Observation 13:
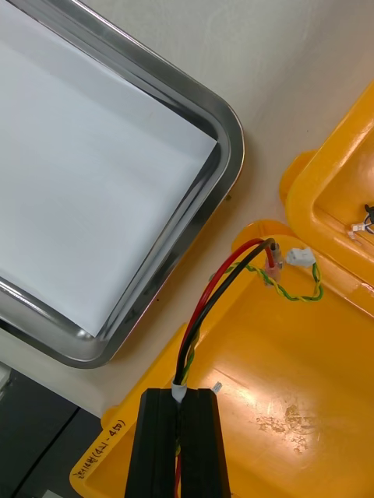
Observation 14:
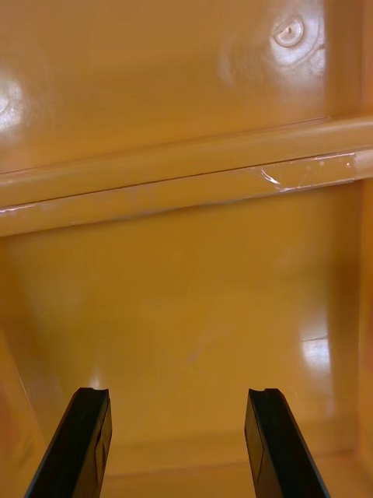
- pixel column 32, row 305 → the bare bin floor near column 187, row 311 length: 13 centimeters.
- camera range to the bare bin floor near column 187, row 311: 25 centimeters.
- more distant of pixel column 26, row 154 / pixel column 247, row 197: Pixel column 26, row 154.
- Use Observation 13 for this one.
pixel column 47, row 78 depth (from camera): 23 centimeters.
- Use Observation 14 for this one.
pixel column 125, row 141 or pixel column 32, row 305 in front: Pixel column 125, row 141.
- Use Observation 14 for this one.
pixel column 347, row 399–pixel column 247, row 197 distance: 23 centimeters.
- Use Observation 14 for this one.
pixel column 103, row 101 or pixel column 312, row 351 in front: Pixel column 103, row 101.
